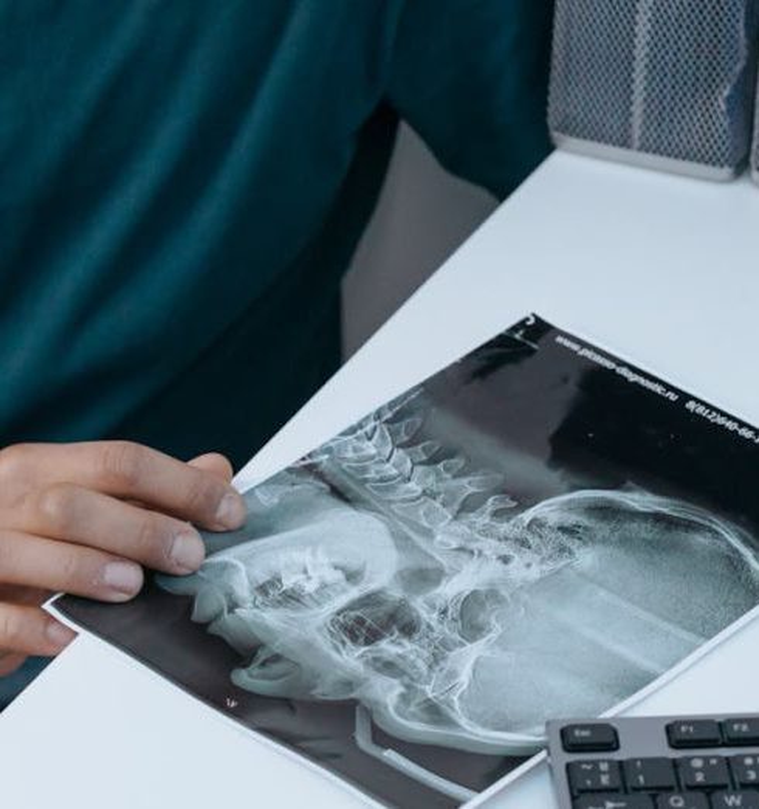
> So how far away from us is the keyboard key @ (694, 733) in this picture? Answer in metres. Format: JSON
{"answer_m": 0.664}
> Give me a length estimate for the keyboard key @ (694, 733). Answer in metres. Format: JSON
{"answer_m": 0.016}
